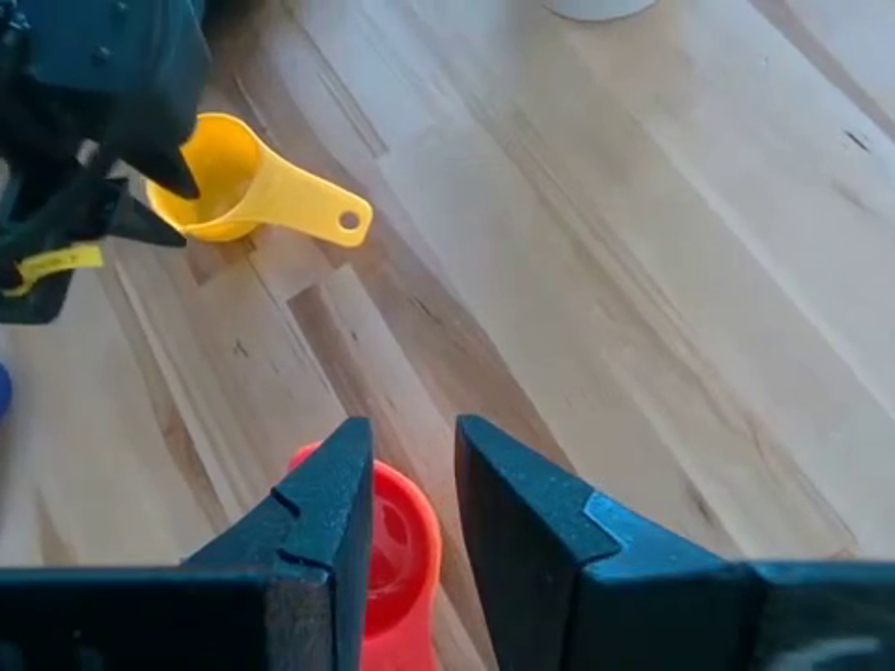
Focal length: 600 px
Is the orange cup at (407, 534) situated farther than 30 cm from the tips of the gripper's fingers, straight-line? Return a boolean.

false

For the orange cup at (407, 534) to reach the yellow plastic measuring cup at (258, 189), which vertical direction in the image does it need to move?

up

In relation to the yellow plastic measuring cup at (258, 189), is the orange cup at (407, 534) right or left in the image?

right

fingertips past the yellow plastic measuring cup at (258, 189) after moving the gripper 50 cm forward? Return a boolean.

true

